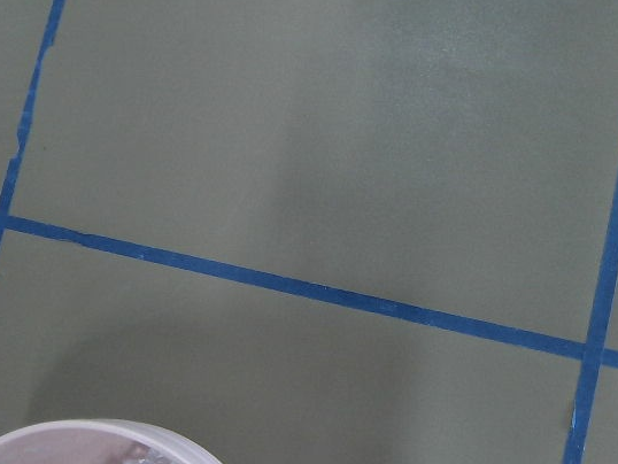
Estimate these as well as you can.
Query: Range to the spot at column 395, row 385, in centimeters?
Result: 32.7 cm or so.
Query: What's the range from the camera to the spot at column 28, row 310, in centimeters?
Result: Looks like 36.9 cm.
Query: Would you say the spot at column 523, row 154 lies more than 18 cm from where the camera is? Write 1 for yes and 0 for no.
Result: 1
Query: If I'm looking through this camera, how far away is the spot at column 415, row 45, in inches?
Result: I'd say 13.8 in.
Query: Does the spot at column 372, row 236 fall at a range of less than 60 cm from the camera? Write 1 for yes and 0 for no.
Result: 1
